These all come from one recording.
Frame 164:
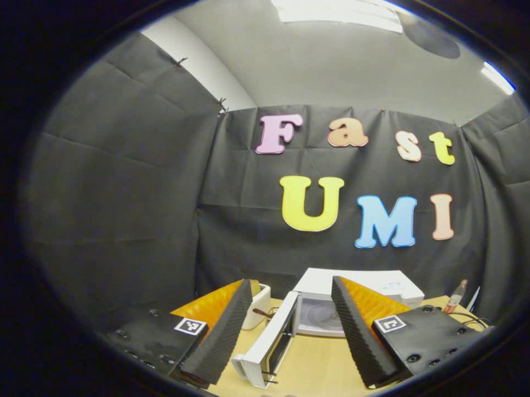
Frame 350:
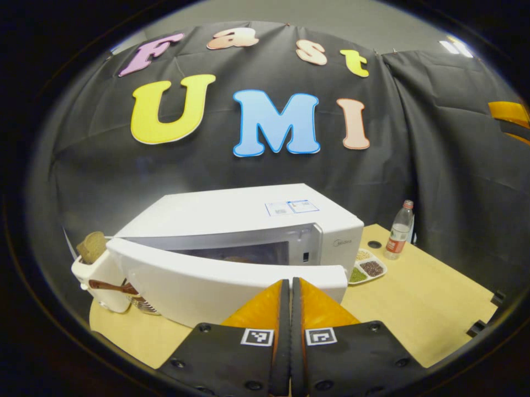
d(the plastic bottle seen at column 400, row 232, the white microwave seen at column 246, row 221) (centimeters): 47.7
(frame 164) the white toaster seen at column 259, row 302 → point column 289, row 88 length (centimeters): 291.2
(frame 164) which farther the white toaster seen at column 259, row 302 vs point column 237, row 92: point column 237, row 92
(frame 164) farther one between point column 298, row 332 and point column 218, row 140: point column 218, row 140
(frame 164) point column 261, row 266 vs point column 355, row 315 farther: point column 261, row 266
